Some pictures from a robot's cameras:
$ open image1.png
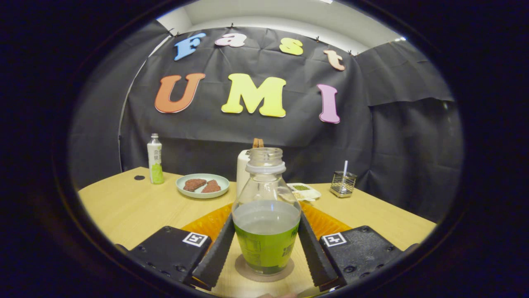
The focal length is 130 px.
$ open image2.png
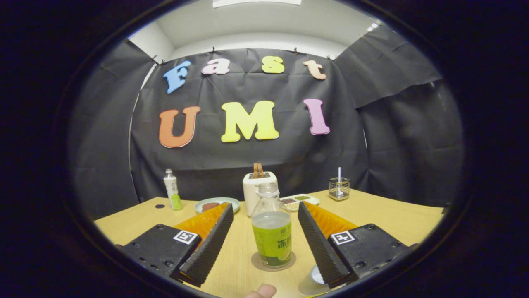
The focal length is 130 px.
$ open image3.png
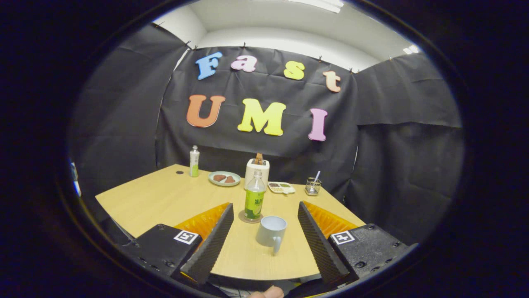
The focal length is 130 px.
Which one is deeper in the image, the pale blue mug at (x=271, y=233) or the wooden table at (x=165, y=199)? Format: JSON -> {"answer": "wooden table"}
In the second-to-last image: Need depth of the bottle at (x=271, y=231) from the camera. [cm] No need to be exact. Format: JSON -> {"answer_cm": 16}
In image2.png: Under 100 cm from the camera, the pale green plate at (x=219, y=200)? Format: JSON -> {"answer": true}
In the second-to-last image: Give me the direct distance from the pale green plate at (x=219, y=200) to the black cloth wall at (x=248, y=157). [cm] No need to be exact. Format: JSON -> {"answer_cm": 31}
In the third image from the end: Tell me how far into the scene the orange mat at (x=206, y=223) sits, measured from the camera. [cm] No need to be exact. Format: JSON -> {"answer_cm": 10}
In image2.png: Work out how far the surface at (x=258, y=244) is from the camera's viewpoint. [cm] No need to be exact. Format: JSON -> {"answer_cm": 17}
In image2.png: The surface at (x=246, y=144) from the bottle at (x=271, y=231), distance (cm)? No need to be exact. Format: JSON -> {"answer_cm": 62}
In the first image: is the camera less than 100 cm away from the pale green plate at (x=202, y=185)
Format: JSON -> {"answer": true}
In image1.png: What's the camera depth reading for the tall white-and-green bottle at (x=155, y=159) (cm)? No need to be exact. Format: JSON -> {"answer_cm": 36}
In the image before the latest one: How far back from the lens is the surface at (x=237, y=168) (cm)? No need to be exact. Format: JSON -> {"answer_cm": 71}
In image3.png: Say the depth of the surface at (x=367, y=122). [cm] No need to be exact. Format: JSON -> {"answer_cm": 91}
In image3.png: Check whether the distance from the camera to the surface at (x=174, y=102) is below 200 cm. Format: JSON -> {"answer": true}
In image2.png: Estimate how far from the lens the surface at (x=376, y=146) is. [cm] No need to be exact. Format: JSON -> {"answer_cm": 76}
